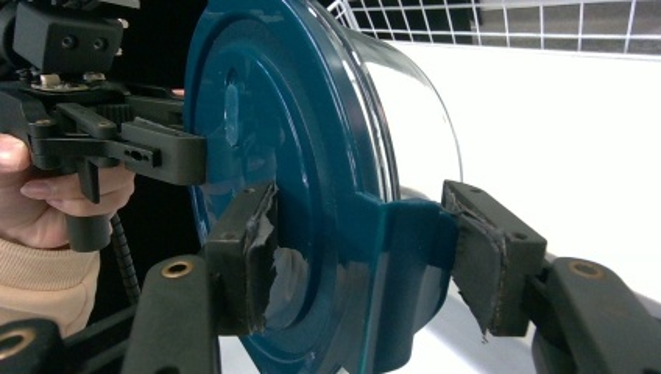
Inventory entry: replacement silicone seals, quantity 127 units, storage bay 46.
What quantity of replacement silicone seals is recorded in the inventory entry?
127 units
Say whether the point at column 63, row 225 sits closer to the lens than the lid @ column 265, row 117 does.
no
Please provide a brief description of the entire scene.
A pair of dark gripper jaws holds the edge of a clear container with a teal lid, which is tilted on its side. On the left, a hand holds another black gripping device close to the lid. A white surface and a white wire grid are visible behind them.
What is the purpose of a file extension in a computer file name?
A file extension indicates the format of the file and helps the system select a suitable program to open it.
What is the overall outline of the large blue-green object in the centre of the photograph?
Its outline is rounded, with a tab projecting from its edge.
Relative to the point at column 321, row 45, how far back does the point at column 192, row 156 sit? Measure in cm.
8.8 cm
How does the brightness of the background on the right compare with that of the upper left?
The background on the right is very bright, whereas the upper left is nearly black.
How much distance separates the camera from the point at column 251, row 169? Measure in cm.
12.0 cm
